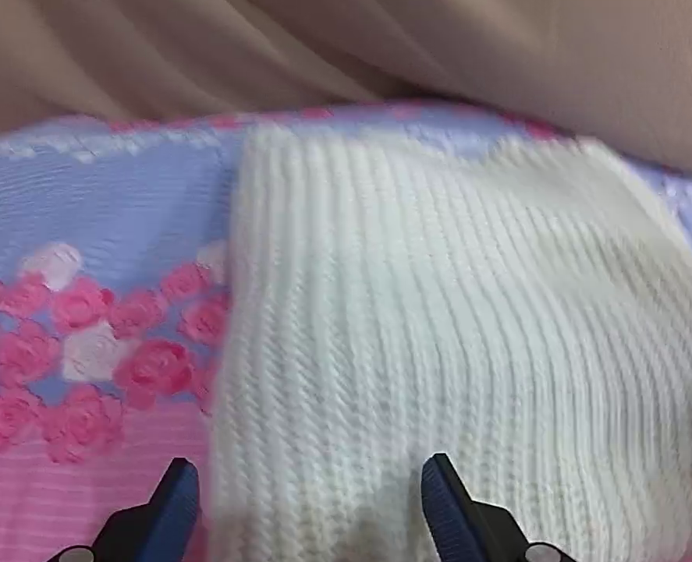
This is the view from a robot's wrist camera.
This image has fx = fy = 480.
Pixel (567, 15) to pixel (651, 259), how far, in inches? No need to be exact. 12
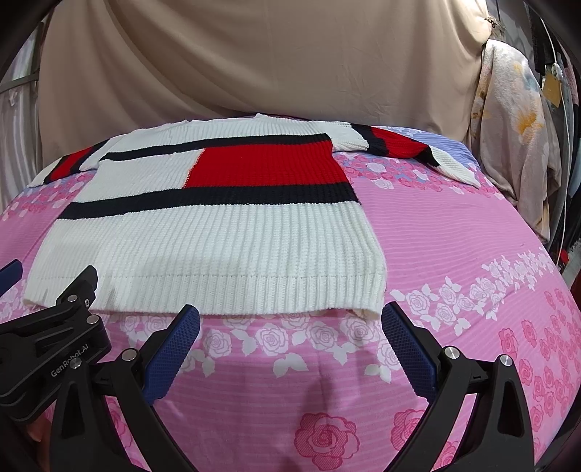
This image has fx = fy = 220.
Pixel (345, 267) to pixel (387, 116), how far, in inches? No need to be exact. 22
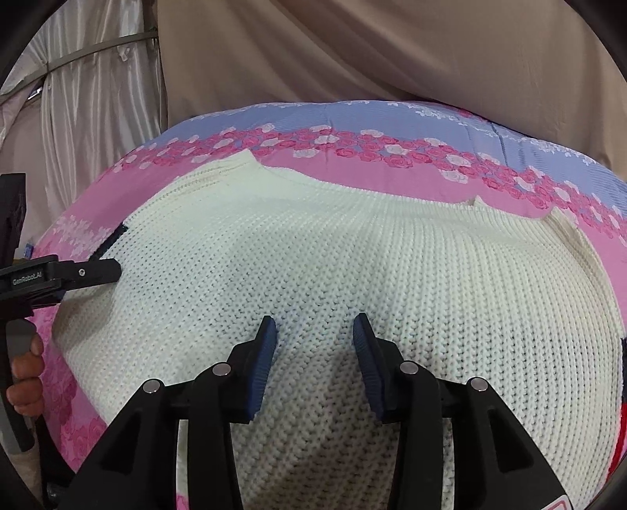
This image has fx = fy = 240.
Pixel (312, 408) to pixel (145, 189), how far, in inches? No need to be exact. 16
